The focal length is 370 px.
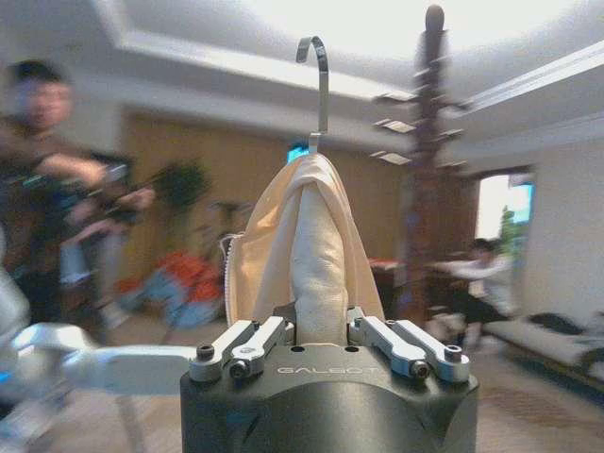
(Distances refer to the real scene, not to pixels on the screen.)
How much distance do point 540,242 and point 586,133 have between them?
1181mm

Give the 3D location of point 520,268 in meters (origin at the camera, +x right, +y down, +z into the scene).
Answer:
(2.583, 0.464, 4.241)

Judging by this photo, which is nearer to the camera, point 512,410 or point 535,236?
point 512,410

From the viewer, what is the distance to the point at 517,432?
7.670ft

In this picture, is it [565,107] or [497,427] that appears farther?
[565,107]

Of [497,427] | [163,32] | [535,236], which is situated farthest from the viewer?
[535,236]

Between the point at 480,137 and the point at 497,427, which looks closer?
the point at 497,427

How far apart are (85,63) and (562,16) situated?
12.652ft

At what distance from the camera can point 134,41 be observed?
10.183 ft

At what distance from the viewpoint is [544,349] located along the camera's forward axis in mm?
3064

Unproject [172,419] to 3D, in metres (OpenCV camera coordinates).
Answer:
(-0.697, 1.066, 2.042)

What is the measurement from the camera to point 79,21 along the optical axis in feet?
8.795

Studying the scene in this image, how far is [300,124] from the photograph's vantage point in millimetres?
4536

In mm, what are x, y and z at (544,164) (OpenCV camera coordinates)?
(2739, -709, 4062)

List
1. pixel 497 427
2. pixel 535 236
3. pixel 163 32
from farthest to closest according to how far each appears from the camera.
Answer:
1. pixel 535 236
2. pixel 163 32
3. pixel 497 427

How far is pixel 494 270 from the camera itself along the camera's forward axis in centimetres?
364.0

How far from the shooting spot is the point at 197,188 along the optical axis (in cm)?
426.5

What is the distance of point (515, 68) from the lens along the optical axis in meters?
3.041

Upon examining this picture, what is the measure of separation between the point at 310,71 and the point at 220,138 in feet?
5.632

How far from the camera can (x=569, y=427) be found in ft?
8.127

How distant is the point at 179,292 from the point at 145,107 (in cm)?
208.3

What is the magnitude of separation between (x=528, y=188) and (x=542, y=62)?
172.9 centimetres

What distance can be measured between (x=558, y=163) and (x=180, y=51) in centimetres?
395.8
